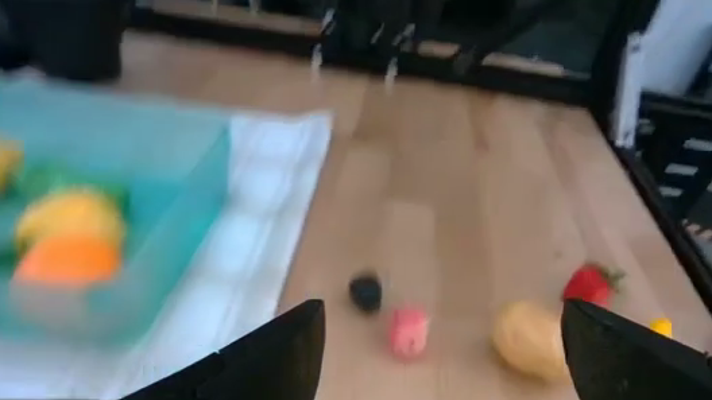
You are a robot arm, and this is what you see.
**Question:** To set a cup down right next to the red strawberry at column 589, row 287, which side of the image should it go on, left or right?
**Answer:** right

**Question:** If a strip of tape covers one side edge of the picture far enough to hide the yellow knobbly fruit at column 77, row 210 but not the red strawberry at column 589, row 287, which edge is it on: right or left?
**Answer:** left

**Question:** For a narrow frame that holds only half the photo, right or left, which half should go in so the yellow knobbly fruit at column 77, row 210 is included?
**Answer:** left

